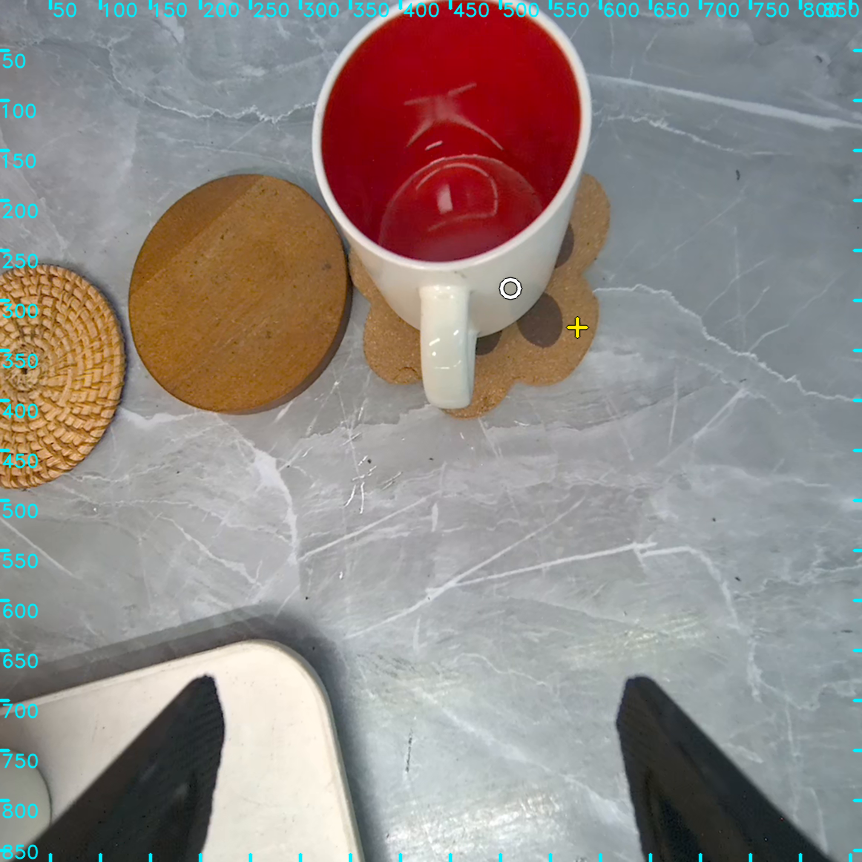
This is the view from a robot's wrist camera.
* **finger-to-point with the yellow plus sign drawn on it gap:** 166 mm
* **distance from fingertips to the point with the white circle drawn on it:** 122 mm
